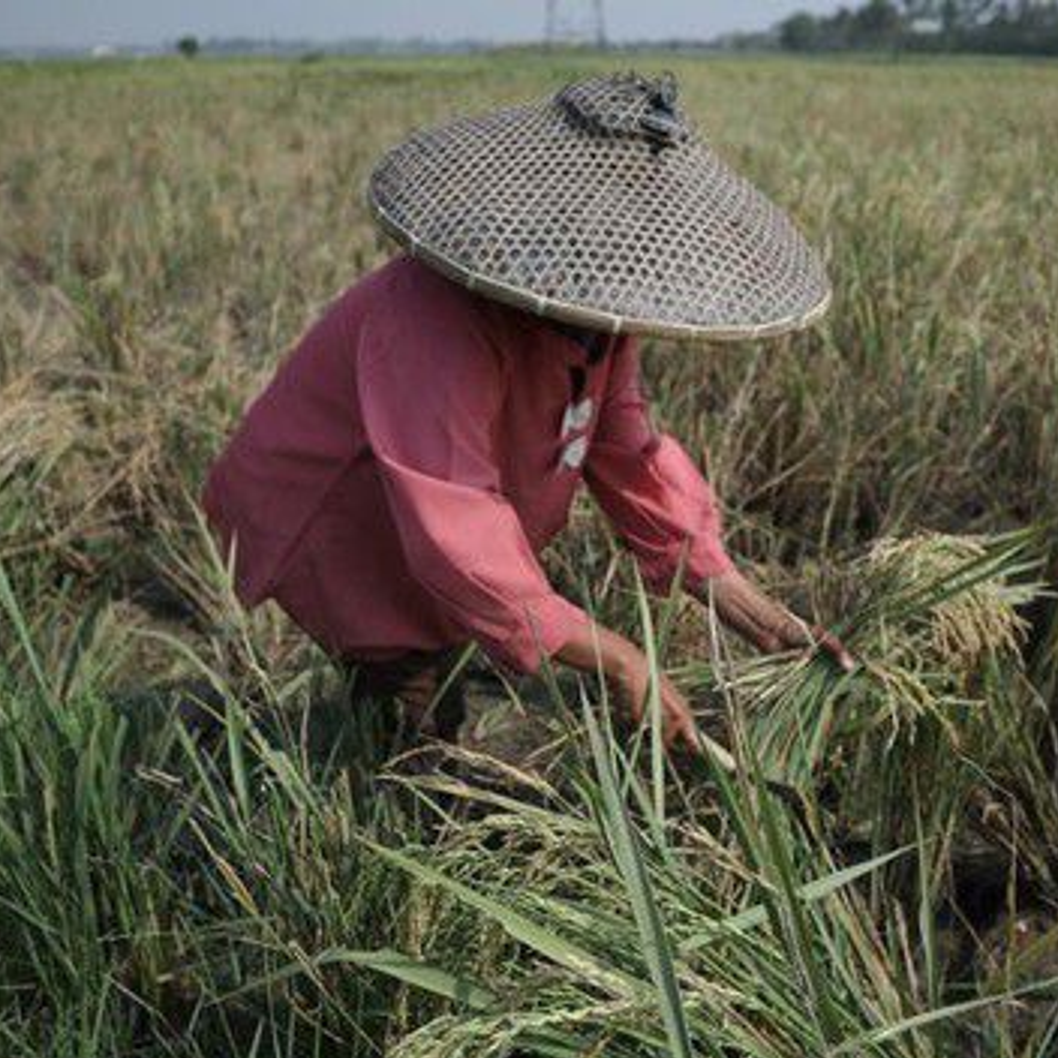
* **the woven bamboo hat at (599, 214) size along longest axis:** 1.5 feet
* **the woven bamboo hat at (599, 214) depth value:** 4.2 feet
